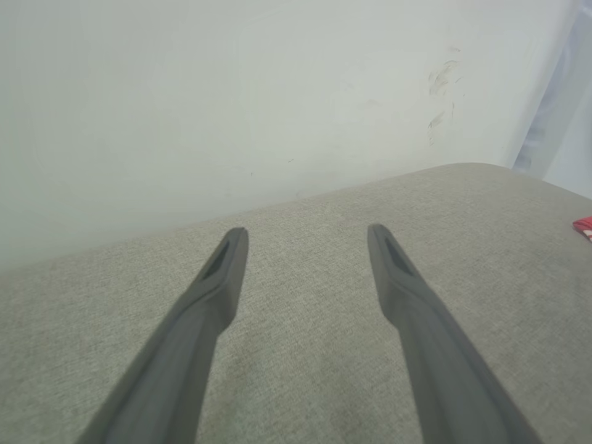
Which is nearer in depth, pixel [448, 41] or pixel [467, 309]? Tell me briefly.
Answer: That's pixel [467, 309].
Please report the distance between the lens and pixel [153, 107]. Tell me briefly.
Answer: Pixel [153, 107] sits about 38.0 cm away.
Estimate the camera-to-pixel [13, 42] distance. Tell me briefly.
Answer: Looks like 29.4 cm.
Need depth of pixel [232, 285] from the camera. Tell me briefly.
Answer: Pixel [232, 285] sits about 8.4 cm away.
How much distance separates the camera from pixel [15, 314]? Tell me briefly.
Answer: The camera is 20.3 cm from pixel [15, 314].
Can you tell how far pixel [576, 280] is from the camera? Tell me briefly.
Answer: I'd say 22.6 cm.
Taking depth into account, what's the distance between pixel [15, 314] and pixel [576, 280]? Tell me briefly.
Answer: My estimate is 41.0 cm.
